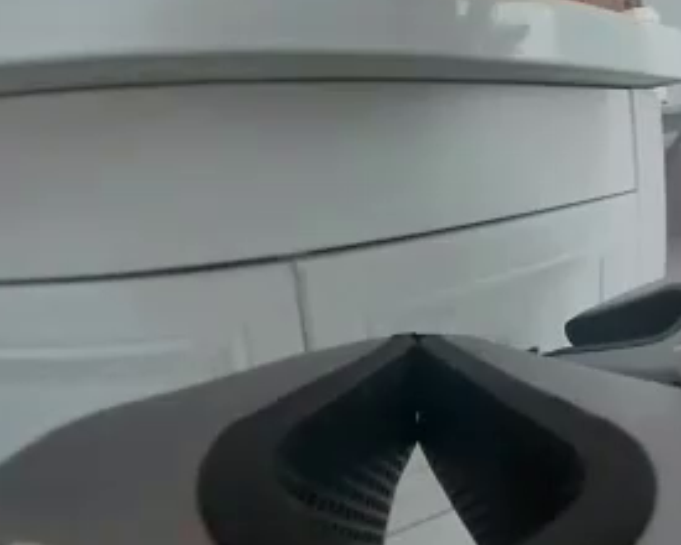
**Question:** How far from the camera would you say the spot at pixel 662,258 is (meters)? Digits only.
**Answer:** 0.280

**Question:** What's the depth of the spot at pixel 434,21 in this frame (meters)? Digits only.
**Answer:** 0.144

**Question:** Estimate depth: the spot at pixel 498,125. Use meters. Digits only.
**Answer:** 0.203

